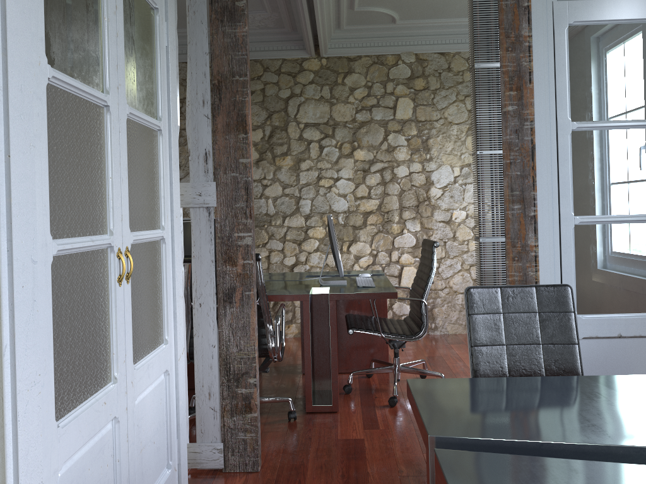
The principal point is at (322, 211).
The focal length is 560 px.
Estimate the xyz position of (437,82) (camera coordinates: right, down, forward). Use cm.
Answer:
(113, -126, 551)

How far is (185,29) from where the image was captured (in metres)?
5.25

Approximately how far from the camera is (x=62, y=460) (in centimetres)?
137

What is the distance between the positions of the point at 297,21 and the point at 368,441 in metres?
3.64

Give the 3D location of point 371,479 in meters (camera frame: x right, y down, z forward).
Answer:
(0.22, 1.24, 2.57)

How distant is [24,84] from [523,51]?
6.87ft

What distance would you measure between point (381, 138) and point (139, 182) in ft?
12.5

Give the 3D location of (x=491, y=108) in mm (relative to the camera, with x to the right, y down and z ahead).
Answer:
(766, -464, 2535)

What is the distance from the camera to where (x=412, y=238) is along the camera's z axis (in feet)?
18.1

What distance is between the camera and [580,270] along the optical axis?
2.55m

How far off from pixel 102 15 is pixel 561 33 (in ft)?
6.43

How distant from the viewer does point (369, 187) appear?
18.1ft

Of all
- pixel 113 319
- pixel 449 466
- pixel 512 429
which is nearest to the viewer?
pixel 449 466

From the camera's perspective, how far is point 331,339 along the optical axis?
3.43m

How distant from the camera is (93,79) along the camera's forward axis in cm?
164

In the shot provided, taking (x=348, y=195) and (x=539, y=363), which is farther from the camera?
(x=348, y=195)

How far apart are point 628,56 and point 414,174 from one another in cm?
303

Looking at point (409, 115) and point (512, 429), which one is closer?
point (512, 429)

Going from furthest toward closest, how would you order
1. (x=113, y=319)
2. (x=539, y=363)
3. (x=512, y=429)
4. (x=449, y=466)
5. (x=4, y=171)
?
(x=539, y=363) → (x=113, y=319) → (x=512, y=429) → (x=449, y=466) → (x=4, y=171)

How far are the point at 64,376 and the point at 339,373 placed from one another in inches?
121

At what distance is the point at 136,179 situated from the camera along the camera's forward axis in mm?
1965

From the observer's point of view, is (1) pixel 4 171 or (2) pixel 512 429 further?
(2) pixel 512 429

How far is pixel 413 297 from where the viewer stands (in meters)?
3.89
